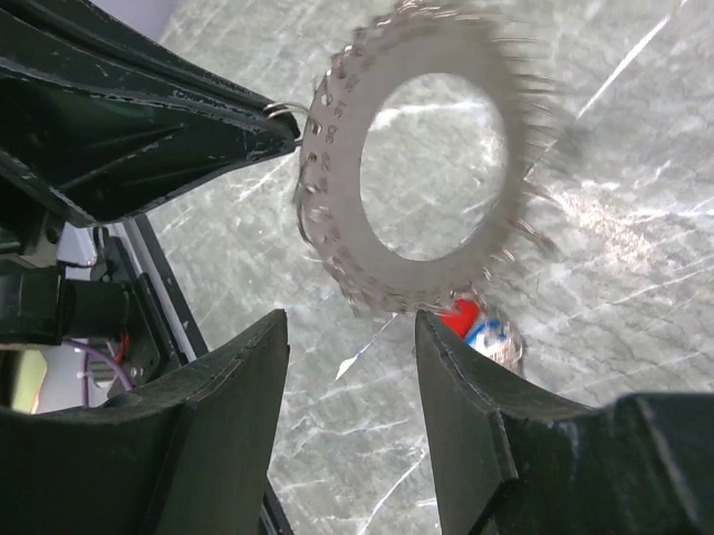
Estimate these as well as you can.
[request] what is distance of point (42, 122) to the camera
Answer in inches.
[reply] About 5.1 inches.
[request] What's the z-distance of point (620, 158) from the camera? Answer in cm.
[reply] It's about 22.9 centimetres away.
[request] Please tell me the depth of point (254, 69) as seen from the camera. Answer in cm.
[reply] Close to 42.6 centimetres.
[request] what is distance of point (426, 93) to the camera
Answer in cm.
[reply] About 30.6 centimetres from the camera.
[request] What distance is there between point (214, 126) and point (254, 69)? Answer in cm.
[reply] Approximately 31.8 centimetres.
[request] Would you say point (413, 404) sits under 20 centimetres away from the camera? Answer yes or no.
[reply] no
